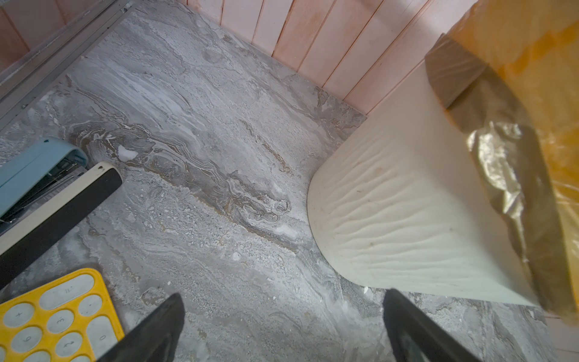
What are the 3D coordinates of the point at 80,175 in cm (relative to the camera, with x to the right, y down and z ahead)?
(-20.2, -1.1, 20.2)

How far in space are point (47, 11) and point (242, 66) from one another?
0.900 ft

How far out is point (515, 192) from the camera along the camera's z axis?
10.7 cm

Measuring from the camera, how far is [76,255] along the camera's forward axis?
0.656 ft

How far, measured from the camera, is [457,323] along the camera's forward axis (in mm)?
386

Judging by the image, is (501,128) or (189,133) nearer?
(501,128)

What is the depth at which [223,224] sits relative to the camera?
269mm

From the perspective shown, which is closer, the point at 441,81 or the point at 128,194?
the point at 441,81

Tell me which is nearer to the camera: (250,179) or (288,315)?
(288,315)

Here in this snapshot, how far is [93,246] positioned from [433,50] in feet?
1.179

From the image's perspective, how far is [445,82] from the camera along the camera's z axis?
13.7 centimetres

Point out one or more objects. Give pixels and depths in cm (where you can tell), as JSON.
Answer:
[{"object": "pale blue stapler", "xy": [34, 169]}, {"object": "yellow calculator", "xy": [53, 316], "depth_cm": 17.2}, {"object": "black-and-cream bar", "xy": [57, 209], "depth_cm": 17.5}]

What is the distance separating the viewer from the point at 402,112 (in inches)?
7.36

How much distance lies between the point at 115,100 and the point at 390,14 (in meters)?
0.467

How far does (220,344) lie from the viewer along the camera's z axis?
223 mm

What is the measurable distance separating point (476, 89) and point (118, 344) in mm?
197

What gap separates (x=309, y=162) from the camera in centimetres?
37.1

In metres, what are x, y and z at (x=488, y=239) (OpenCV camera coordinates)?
(0.140, 0.033, 0.138)
